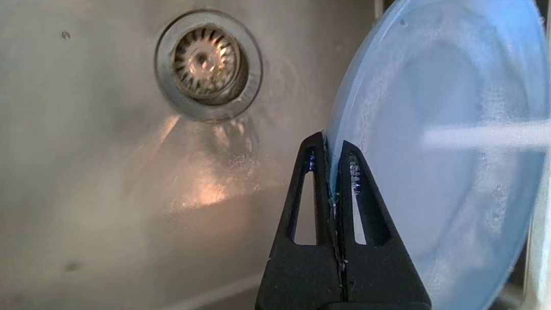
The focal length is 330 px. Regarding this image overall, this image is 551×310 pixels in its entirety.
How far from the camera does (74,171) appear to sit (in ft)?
1.041

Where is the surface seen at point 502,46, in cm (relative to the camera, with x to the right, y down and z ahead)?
(13.6, -6.5, 19.1)

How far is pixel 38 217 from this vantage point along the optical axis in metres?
0.308

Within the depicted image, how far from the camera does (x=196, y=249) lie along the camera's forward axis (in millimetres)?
377

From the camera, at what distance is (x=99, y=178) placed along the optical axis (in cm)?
32.7

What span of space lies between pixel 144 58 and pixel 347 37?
24.9 cm

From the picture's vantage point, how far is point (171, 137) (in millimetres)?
351

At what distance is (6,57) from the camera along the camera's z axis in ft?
0.932

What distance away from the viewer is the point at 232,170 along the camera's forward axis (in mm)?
384

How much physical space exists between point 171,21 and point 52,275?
269mm

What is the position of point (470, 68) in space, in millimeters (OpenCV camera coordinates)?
(118, -53, 195)

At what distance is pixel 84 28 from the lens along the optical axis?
30.6 cm

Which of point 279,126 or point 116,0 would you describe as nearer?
point 116,0

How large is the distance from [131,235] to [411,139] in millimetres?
292

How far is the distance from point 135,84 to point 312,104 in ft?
0.668

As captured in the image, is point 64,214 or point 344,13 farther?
point 344,13
